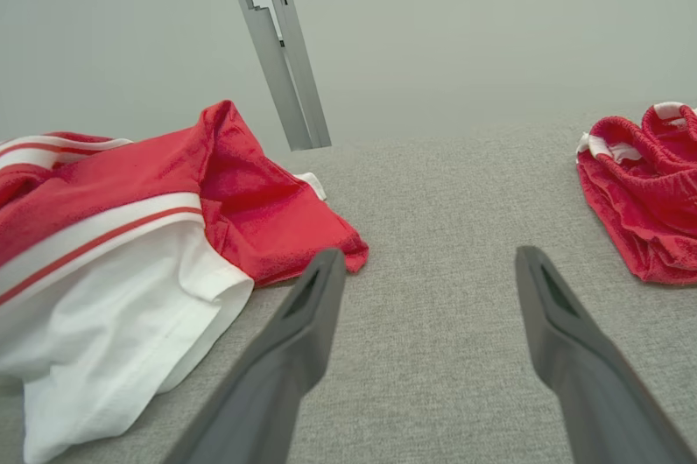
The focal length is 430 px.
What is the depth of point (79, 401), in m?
0.183
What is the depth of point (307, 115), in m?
0.728
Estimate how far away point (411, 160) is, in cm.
37.5
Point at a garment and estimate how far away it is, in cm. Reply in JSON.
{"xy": [104, 242], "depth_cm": 20.1}
